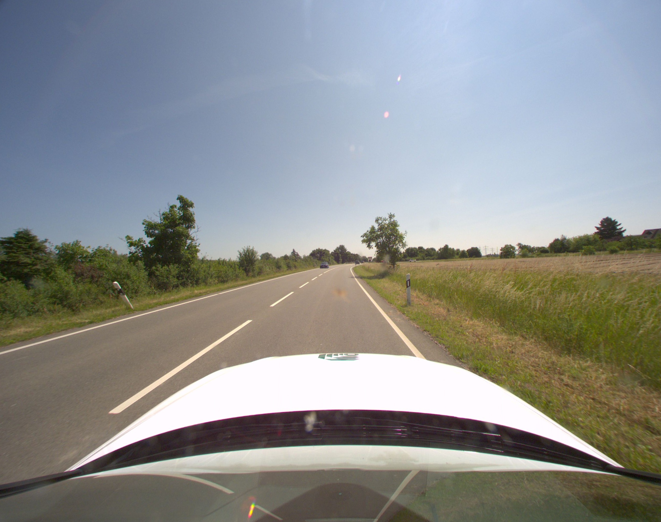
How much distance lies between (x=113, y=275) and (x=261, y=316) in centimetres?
918

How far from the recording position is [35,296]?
26.7 feet

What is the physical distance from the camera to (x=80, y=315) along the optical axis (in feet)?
25.9

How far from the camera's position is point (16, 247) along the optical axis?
114ft

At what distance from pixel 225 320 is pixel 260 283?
36.2ft

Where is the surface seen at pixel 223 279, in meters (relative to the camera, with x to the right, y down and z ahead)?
(-8.98, 1.57, 19.81)

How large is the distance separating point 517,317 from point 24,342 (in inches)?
400

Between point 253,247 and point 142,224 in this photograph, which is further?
point 253,247

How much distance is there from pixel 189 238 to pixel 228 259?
11322mm

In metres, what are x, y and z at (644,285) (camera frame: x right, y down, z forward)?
(6.97, 0.59, 5.57)

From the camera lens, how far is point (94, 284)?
9.62 m

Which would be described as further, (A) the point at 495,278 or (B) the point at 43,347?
(A) the point at 495,278

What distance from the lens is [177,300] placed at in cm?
1003

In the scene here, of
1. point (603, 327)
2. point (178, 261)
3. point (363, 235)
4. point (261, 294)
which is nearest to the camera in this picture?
point (603, 327)

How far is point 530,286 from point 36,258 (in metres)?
57.4

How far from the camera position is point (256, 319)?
660 centimetres

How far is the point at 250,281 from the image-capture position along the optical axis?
19.1 metres

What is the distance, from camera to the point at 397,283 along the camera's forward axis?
16061 mm

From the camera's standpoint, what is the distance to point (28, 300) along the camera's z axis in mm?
7775

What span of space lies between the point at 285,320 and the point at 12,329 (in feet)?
22.2

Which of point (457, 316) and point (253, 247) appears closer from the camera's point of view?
point (457, 316)

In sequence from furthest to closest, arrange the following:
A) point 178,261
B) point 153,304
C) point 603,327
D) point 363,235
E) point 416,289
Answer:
1. point 363,235
2. point 178,261
3. point 416,289
4. point 153,304
5. point 603,327

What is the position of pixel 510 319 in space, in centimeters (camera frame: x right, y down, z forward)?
(392, 133, 553)
